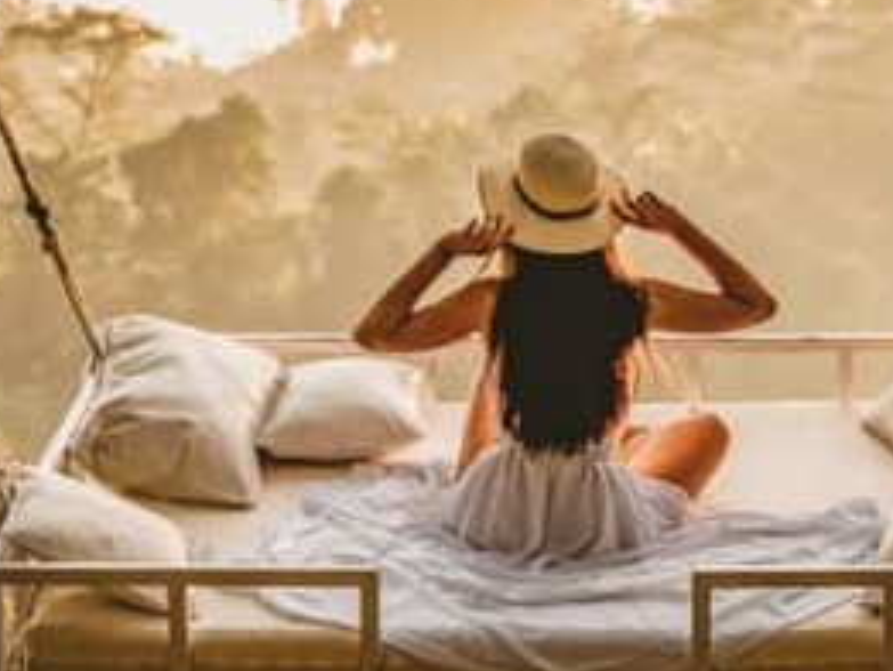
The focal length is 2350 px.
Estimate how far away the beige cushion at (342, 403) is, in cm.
535.5
